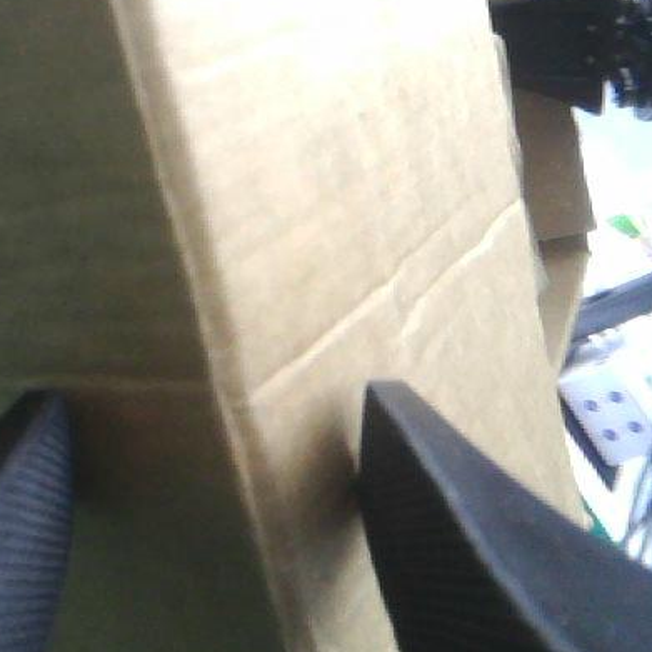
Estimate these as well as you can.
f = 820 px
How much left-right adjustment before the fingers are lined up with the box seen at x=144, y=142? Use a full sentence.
The TCP must translate sideways to align with the box seen at x=144, y=142, by 0.9 cm left.

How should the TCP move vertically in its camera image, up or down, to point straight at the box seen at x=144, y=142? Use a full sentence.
To line up on the box seen at x=144, y=142, the camera view shows the gripper should go up.

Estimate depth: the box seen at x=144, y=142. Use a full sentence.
From the lens, the box seen at x=144, y=142 is about 9.6 cm away.

